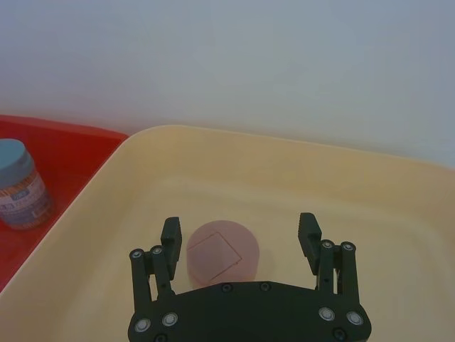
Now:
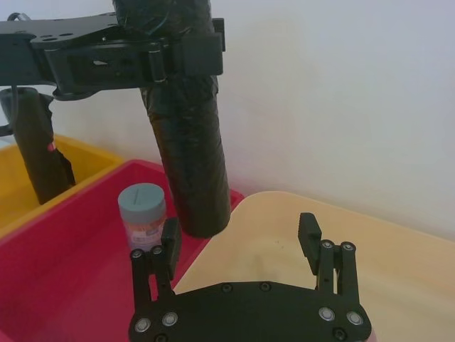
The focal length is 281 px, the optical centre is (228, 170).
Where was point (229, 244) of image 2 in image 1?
[119, 190]
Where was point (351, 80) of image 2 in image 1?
out of view
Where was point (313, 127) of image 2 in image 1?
[190, 42]
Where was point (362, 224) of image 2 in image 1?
[258, 144]
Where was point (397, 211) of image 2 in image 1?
[290, 125]
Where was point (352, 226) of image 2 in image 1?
[249, 148]
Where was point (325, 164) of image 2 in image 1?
[212, 86]
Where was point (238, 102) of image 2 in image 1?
[100, 22]
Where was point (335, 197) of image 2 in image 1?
[230, 121]
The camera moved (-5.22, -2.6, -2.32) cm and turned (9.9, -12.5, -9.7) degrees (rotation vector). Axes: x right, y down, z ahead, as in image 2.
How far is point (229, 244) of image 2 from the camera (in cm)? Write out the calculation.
In image 1: (119, 190)
Lens distortion: small
With the camera's turn undone = (119, 190) rotated by (-9.9, 12.5, 9.7) degrees = (178, 224)
Disparity in x = 178 - 229 = -51 px
Pixels from centre = 178 - 228 = -50 px
Depth = (focal length * move right - pixels from centre * move ahead) / disparity = (281 * (-5.22) - (-50) * (-2.32)) / (-51) = (-1466.82 - 116) / (-51) = -1582.82 / (-51) = 31.0 cm
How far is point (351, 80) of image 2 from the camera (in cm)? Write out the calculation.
In image 1: out of view, so can't triangulate
Depth by eye: about 26.0 cm
